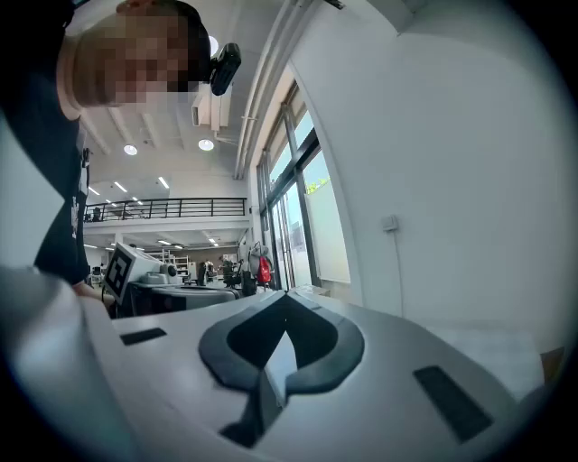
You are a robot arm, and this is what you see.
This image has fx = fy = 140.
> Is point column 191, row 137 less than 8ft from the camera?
no
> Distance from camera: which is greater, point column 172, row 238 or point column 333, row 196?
point column 172, row 238
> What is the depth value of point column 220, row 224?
15.3ft
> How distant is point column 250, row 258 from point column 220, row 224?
7.3ft
